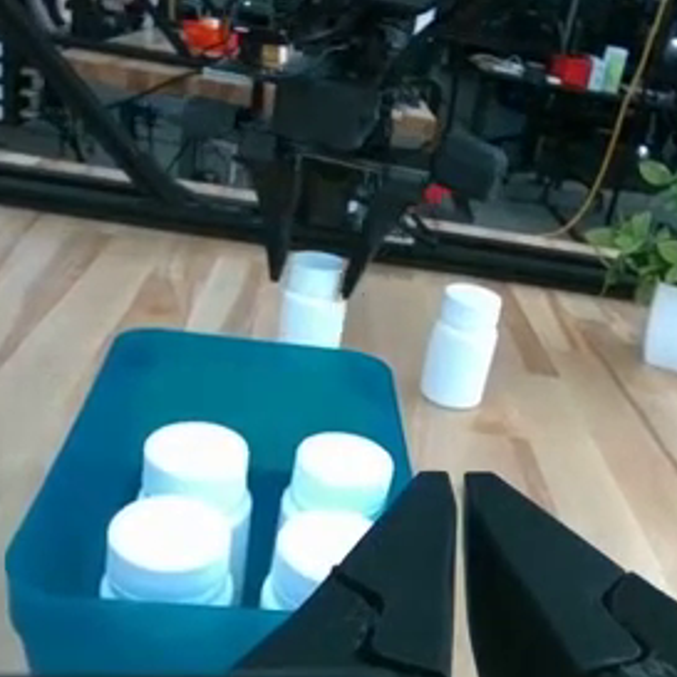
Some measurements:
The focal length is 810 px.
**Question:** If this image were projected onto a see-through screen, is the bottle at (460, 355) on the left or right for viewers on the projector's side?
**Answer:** right

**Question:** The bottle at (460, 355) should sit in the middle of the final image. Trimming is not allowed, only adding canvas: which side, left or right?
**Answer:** right

